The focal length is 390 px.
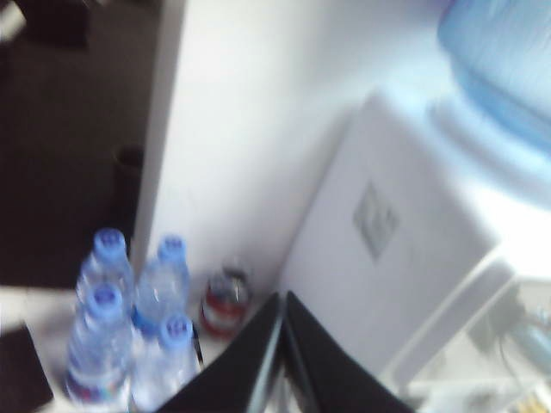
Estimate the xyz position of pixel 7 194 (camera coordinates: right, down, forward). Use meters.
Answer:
(-1.182, -0.056, 1.683)

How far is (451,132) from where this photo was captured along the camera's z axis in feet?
1.29

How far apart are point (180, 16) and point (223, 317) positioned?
381mm

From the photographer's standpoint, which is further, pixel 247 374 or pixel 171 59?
pixel 171 59

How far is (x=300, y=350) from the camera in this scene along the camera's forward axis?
0.249 feet

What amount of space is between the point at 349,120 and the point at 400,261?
205 millimetres

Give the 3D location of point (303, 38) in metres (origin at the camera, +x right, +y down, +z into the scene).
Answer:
(0.022, -0.180, 0.415)

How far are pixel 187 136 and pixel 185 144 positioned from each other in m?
0.01

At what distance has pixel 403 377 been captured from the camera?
0.36 metres

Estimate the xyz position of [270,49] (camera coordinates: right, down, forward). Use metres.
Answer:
(-0.013, -0.168, 0.416)

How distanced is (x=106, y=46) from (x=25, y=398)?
9.246 ft

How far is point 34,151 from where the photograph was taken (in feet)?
6.42

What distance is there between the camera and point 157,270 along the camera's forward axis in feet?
1.59

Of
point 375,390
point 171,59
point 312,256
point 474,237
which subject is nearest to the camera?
point 375,390

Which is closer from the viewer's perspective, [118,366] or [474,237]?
[474,237]

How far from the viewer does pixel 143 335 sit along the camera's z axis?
48.6 centimetres

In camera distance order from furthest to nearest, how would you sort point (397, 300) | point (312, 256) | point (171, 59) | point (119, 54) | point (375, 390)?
point (119, 54) > point (312, 256) > point (171, 59) > point (397, 300) > point (375, 390)

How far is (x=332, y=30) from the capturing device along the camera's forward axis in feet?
1.37

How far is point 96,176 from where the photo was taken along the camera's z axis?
1951mm

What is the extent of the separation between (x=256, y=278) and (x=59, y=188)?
1.54 metres

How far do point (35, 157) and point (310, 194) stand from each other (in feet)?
6.13

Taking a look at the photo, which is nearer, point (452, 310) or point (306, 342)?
point (306, 342)

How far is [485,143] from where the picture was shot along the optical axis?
379 mm
